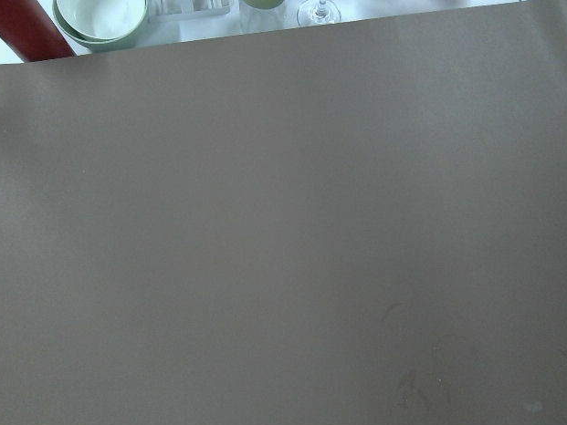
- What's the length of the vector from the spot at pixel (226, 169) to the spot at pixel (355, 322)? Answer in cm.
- Estimated: 23.6 centimetres.
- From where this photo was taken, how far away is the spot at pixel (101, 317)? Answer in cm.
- It's roughly 47.0 centimetres from the lens.
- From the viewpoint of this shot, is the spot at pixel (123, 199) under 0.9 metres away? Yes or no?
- Yes.
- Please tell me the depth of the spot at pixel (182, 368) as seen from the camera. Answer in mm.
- It's about 461 millimetres away.
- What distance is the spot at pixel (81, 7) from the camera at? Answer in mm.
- It's roughly 617 millimetres from the lens.
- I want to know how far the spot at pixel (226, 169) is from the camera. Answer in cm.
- I'd estimate 51.9 centimetres.
